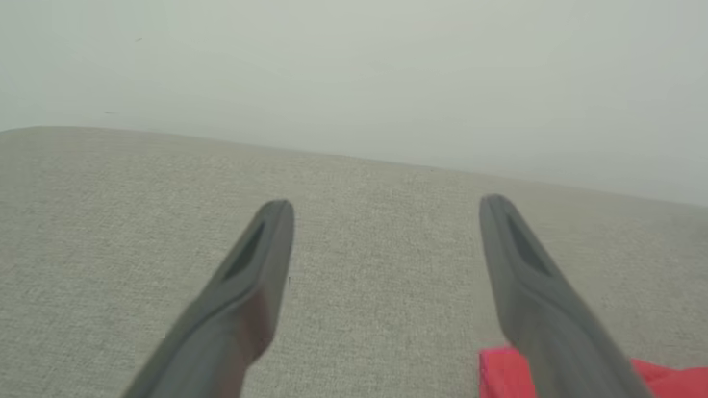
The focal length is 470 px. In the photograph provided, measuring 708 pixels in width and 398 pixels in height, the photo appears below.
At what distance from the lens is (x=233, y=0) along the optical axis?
609mm

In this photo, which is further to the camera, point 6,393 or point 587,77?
point 587,77

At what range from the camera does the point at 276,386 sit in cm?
25.6

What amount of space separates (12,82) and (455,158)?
0.649 m

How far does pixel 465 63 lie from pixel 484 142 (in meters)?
0.121

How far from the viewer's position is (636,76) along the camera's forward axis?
23.31 inches

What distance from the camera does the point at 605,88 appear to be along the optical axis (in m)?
0.605

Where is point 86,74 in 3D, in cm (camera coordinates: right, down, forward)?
(-37.4, -17.6, 69.1)

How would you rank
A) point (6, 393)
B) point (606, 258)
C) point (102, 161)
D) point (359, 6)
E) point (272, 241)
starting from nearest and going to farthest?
point (272, 241) → point (6, 393) → point (606, 258) → point (102, 161) → point (359, 6)

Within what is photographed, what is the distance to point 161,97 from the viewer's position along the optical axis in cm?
69.4

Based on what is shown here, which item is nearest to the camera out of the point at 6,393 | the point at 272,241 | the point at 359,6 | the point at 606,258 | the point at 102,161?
the point at 272,241

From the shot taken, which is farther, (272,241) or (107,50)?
(107,50)

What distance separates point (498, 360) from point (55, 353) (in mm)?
241

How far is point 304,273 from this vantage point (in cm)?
32.8

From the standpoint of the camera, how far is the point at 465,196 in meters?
0.447

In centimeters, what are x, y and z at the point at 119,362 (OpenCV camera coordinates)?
(-12.2, 8.6, 26.4)

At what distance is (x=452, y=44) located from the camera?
60.2cm

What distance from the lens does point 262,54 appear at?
64.1 cm

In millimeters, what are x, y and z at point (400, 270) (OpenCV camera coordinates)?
(34, 51, 338)

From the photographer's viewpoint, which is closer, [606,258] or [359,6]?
[606,258]

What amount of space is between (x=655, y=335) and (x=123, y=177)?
0.434 meters

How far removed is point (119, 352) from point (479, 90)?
1.711ft

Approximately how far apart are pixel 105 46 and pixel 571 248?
64.3 centimetres
